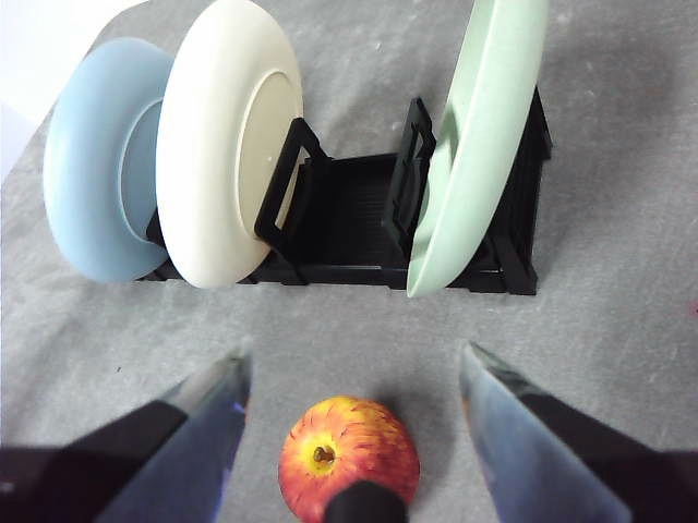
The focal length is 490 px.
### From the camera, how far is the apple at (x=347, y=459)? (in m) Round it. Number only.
0.25

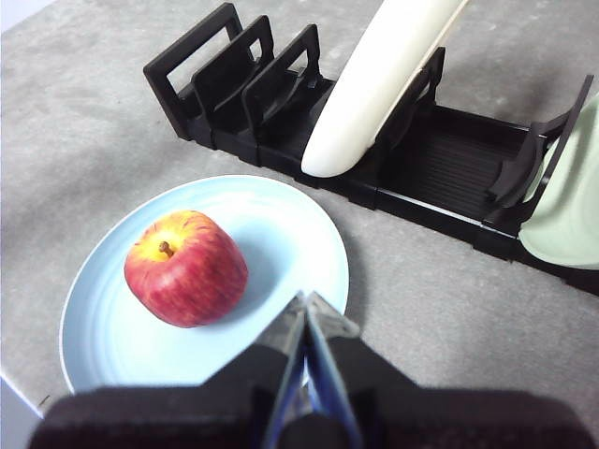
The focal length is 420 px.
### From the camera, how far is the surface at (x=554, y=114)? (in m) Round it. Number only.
0.36

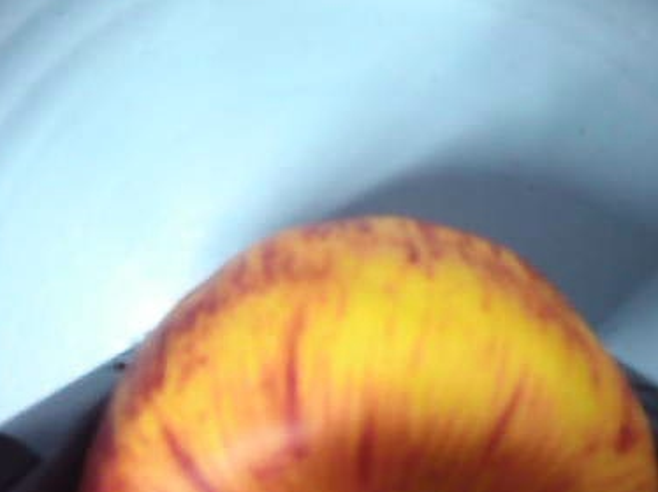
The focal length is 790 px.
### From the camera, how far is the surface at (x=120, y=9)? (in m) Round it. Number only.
0.13

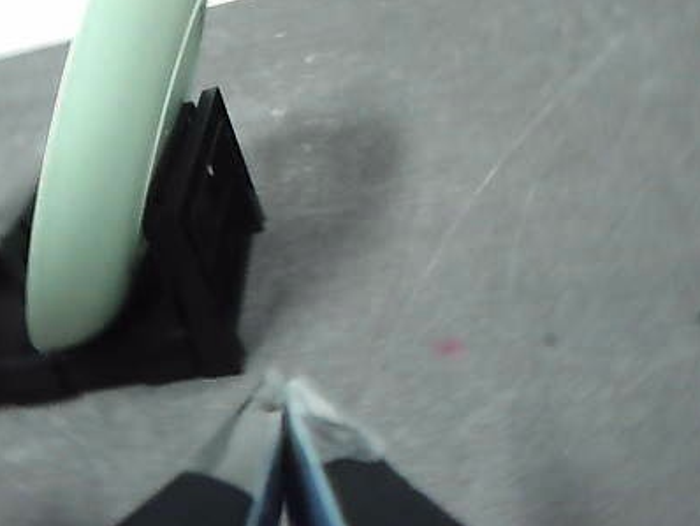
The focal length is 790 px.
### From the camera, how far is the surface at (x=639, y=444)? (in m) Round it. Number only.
0.26

